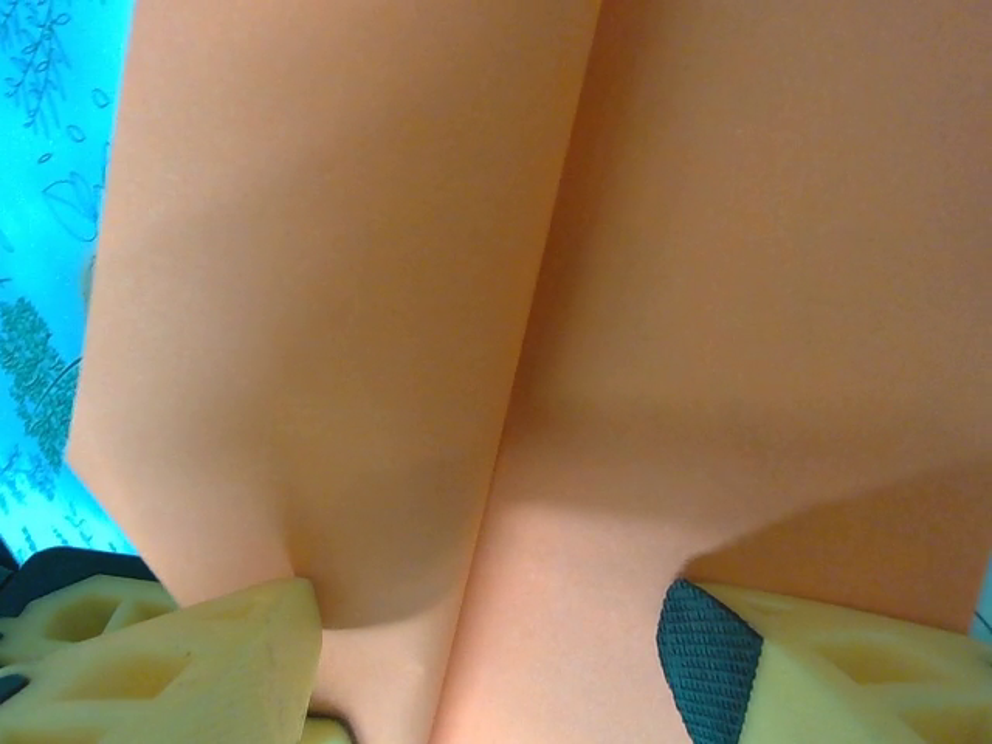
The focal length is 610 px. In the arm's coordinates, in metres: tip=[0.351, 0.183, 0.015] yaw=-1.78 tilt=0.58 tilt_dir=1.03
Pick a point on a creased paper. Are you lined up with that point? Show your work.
Creased paper: pixel (388, 231)
Going straight down, the gripper lands at: (513, 597)
Gap right in the picture ≈ -0.008 m
Gap up in the picture ≈ 0.057 m
Picture right, in the arm's axes = (cos(yaw), sin(yaw)) = (cos(-1.78), sin(-1.78)) = (-0.208, -0.978)
Picture up, in the arm's axes = (-sin(yaw), cos(yaw)) = (0.978, -0.208)
Move = gap right * picture right + gap up * picture up = -0.008 * (-0.208, -0.978) + 0.057 * (0.978, -0.208) = (0.057, -0.004) m
New position = tip + move = (0.351, 0.183) + (0.057, -0.004) = (0.408, 0.179) m
Distance to move = sqrt(0.057^2 + (-0.004)^2) = 0.057 m
Lined up (within 0.02 m)? 0.057 >= 0.02, so no
